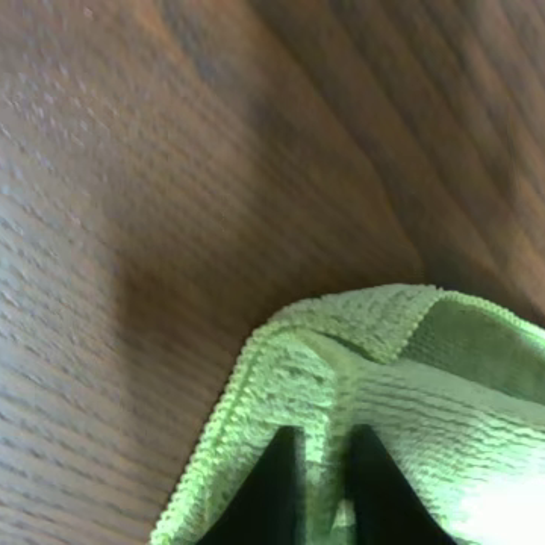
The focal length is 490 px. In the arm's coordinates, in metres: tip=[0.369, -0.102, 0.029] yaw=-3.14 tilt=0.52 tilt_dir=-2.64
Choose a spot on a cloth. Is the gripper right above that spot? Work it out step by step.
Cloth: at (541, 448)
Spot straight below the gripper: (257, 384)
Gap right in the picture ≈ 0.075 m
Gap up in the picture ≈ -0.024 m
Picture right, in the arm's axes = (cos(yaw), sin(yaw)) = (cos(-3.14), sin(-3.14)) = (-1.000, -0.002)
Picture up, in the arm's axes = (-sin(yaw), cos(yaw)) = (0.002, -1.000)
Move = gap right × picture right + gap up × picture up = 0.075 × (-1.000, -0.002) + (-0.024) × (0.002, -1.000) = (-0.075, 0.024) m
New position = tip + move = (0.369, -0.102) + (-0.075, 0.024) = (0.294, -0.078) m
Length of the move = √((-0.075)² + 0.024²) = 0.079 m
Lined up (within 0.02 m)? 0.079 ≥ 0.02, so no
